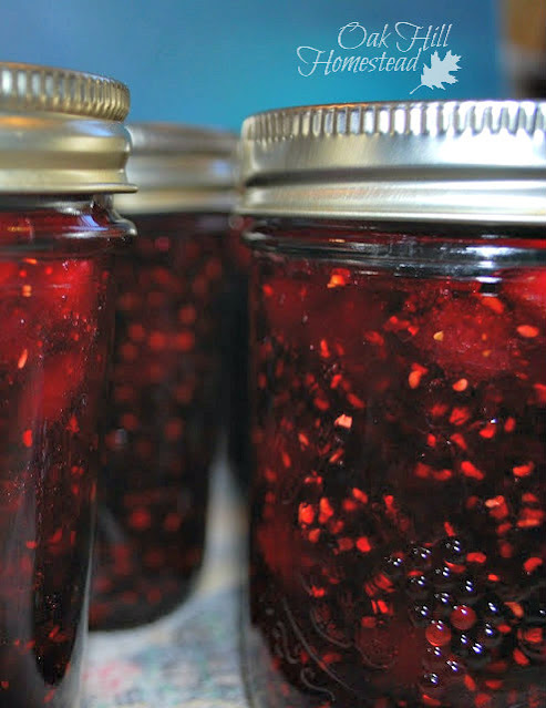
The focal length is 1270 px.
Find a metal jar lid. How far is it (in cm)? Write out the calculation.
Position in the image: (179, 170)
Endpoints: (127, 172), (234, 166)
Span in pixels = sqrt((234 - 127)^2 + (172 - 166)^2) = 107 px
Real span ≈ 2.2 cm
Distance = focal length * real span / span in pixels = 1270 * 2.2 / 107 = 26.1 cm
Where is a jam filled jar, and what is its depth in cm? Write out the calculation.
Position in the image: (162, 372)
Endpoints: (140, 621), (188, 129)
Span in pixels = sqrt((188 - 140)^2 + (621 - 129)^2) = 494 px
Real span ≈ 10.3 cm
Distance = focal length * real span / span in pixels = 1270 * 10.3 / 494 = 26.5 cm
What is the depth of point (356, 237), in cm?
20.7
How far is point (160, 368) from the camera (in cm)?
26.2
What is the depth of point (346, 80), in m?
0.219
